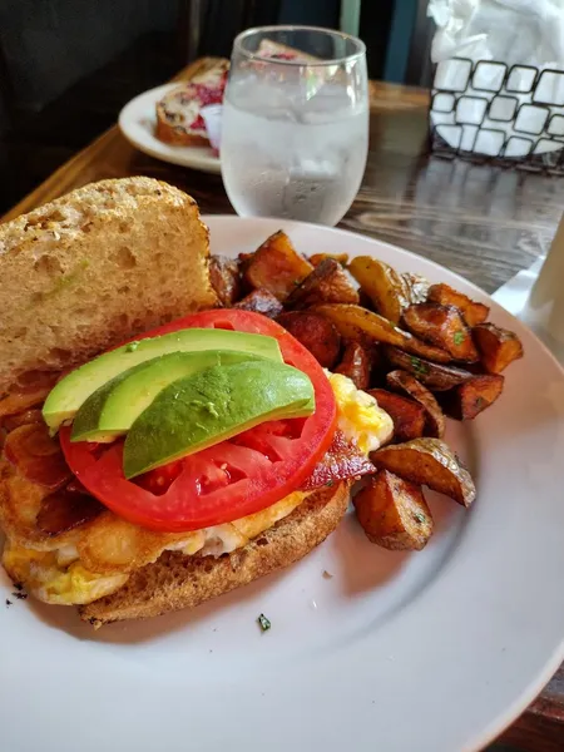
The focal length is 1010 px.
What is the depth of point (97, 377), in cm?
35.0
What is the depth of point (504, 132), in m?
0.59
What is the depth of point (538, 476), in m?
0.37
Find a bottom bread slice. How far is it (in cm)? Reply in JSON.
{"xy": [222, 570], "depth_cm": 34.7}
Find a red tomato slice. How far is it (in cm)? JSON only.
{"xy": [223, 463], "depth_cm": 33.6}
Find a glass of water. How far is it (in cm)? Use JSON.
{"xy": [296, 122], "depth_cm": 46.4}
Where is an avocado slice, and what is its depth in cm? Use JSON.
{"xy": [141, 354], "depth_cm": 35.8}
